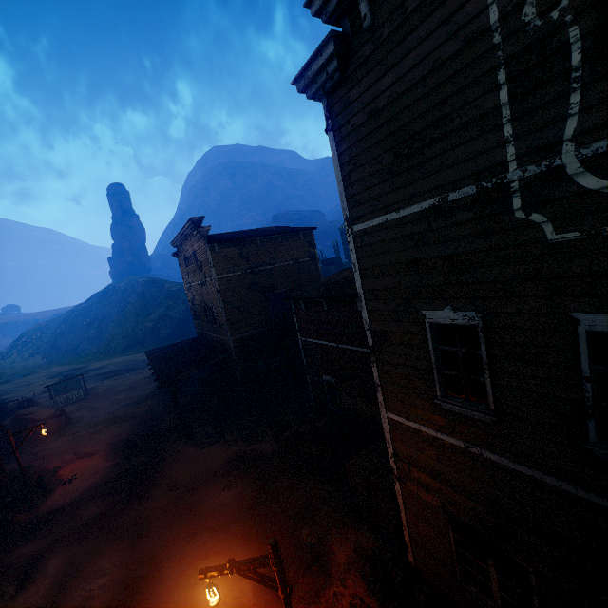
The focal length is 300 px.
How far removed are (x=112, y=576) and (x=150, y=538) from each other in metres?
1.41

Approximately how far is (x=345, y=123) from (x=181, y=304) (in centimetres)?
6039

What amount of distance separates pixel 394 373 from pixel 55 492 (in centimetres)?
1897

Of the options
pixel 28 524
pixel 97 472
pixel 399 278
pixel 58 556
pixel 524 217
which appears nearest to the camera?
pixel 524 217

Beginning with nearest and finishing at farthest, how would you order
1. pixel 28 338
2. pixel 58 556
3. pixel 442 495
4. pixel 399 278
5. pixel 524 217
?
pixel 524 217 → pixel 399 278 → pixel 442 495 → pixel 58 556 → pixel 28 338

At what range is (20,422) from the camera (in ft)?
76.1

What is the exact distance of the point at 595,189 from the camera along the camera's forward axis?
3055 millimetres

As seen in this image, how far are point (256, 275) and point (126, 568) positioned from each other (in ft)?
49.5

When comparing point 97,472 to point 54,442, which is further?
point 54,442

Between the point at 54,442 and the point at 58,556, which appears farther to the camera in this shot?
the point at 54,442

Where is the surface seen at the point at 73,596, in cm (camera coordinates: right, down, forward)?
(-718, 911, 948)

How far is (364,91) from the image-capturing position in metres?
5.10

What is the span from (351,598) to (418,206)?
9568 mm

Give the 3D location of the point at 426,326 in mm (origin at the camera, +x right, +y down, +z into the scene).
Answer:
(2064, 378, 5141)

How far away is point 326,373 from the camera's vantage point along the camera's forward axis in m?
14.1

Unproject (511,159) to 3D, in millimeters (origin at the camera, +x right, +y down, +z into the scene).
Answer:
(2450, -1710, 3588)

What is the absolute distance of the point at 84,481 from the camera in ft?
52.2

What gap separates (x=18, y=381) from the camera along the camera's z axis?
4984cm

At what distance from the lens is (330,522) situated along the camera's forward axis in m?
10.2

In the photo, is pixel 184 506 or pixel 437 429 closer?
pixel 437 429

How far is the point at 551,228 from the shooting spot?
3434 millimetres

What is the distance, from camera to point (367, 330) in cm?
646

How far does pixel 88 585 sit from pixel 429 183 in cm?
1486
